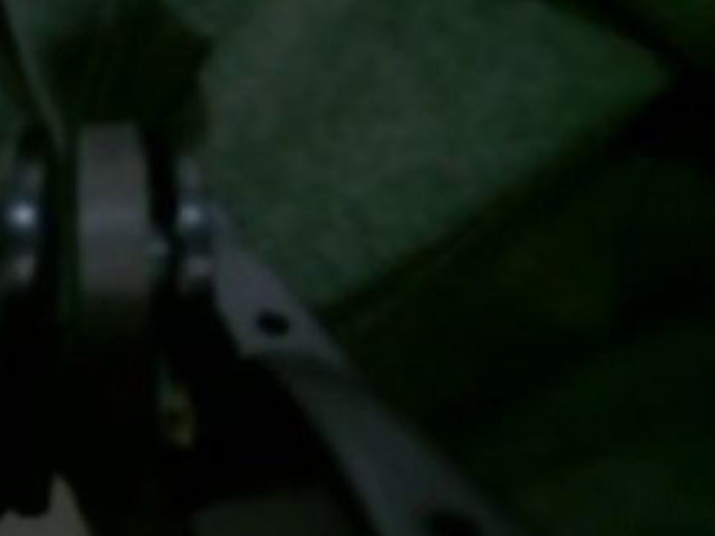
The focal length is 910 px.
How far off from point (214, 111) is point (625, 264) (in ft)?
0.231

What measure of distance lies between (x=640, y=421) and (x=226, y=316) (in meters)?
0.096

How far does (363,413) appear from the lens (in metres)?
0.079

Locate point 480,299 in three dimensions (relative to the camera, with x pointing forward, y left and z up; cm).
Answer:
(15.8, -1.8, -0.5)

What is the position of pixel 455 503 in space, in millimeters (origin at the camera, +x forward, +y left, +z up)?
(71, -6, -17)

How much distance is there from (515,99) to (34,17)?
0.074 metres

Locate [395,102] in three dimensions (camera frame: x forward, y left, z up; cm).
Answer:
(14.7, -0.5, 2.6)

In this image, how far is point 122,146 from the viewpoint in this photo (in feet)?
0.347

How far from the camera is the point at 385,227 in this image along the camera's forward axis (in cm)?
14.3

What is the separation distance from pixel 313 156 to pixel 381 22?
24mm

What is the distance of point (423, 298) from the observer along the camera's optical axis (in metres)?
0.153

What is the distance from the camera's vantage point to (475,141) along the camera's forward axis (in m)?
0.148

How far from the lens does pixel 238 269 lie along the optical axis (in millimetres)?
97

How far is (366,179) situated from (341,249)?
0.038 feet

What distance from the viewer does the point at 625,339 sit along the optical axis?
16.5 cm

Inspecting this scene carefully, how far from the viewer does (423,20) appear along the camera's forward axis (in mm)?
149

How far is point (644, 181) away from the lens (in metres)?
0.162

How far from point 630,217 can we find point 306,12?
6.1 cm
